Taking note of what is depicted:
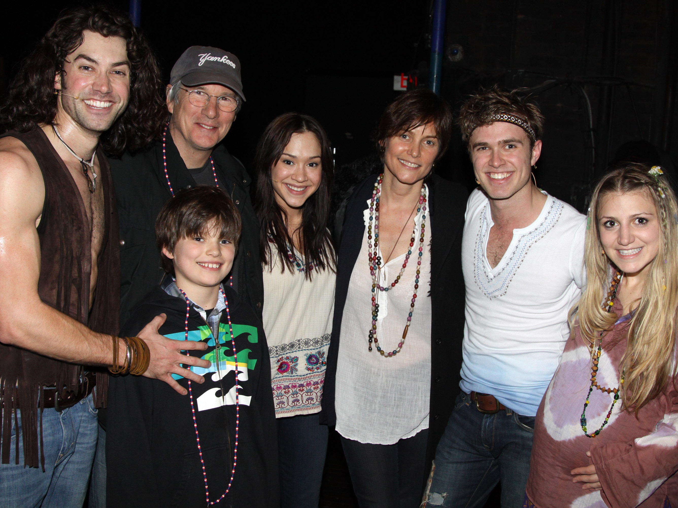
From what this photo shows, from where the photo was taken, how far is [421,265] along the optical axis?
7.78ft

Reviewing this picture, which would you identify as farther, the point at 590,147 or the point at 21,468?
the point at 590,147

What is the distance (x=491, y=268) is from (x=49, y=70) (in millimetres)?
1777

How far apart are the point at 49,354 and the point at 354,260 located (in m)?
1.28

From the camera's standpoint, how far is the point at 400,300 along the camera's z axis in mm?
2349

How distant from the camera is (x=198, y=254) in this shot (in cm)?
193

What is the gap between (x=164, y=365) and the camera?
1801mm

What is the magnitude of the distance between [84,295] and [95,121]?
596 mm

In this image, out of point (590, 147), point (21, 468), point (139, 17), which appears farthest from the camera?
point (590, 147)

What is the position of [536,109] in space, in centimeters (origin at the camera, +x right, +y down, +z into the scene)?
(83, -61, 222)

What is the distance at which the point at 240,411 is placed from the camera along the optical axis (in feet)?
6.35

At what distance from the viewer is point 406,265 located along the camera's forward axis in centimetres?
236

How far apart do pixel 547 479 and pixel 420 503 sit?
74cm

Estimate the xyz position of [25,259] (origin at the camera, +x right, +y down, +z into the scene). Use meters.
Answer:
(-0.91, 0.02, 1.53)

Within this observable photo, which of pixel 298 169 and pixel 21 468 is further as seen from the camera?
pixel 298 169

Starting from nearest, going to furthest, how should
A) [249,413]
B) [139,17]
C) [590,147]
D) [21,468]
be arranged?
[21,468]
[249,413]
[139,17]
[590,147]

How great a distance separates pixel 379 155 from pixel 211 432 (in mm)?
1510

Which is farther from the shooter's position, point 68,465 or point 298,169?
point 298,169

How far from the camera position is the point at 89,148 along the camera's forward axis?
6.18 feet

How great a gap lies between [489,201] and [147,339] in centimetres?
151

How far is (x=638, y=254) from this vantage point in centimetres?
172

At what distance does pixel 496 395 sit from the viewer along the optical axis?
82.8 inches

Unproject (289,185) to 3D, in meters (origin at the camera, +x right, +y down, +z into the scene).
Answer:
(-0.23, -0.31, 2.38)
